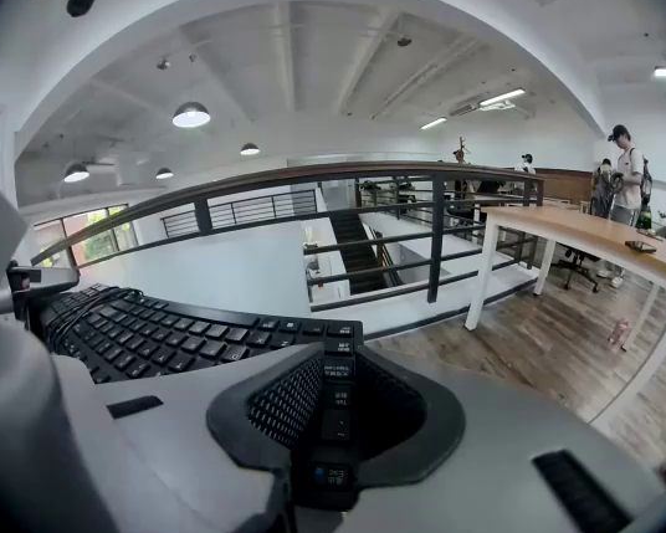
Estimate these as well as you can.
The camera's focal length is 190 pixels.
Question: Which one is closer to the lens, the point at (x=265, y=127) or the point at (x=225, y=112), in this image? Answer in a sentence.
Answer: The point at (x=225, y=112) is nearer.

Question: Which one is closer to the lens, the point at (x=428, y=383) or the point at (x=230, y=329), in this image? Answer in a sentence.
Answer: The point at (x=428, y=383) is nearer.

Question: Which one is closer to the lens, the point at (x=256, y=132) or the point at (x=255, y=346), in this image? Answer in a sentence.
Answer: The point at (x=255, y=346) is nearer.

Question: What's the straight distance from the point at (x=343, y=96) over to the point at (x=256, y=132), in m? Tell me briefly.
Answer: Straight line: 2.69 metres.

